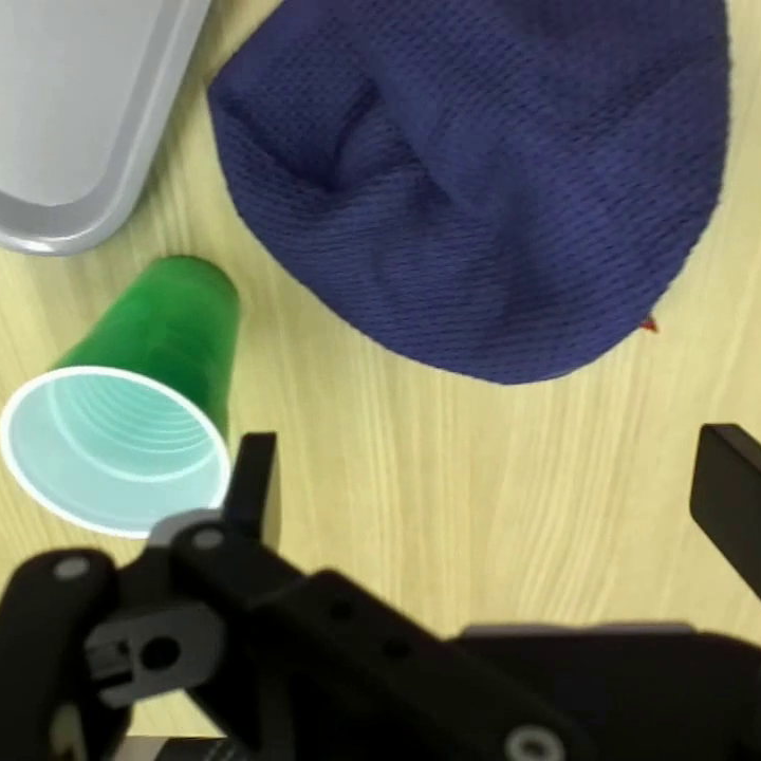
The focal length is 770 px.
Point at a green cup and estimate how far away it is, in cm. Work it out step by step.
Position in the image: (116, 458)
Edges: (52, 511), (236, 337)
Apparent size = √((236 − 52)² + (511 − 337)²) = 253 px
Physical size ≈ 11.1 cm
Distance from the camera = focal length × physical size ÷ apparent size = 770 × 11.1 ÷ 253 = 33.8 cm
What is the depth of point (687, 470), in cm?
44.6
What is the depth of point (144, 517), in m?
0.340
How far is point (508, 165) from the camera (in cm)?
26.6
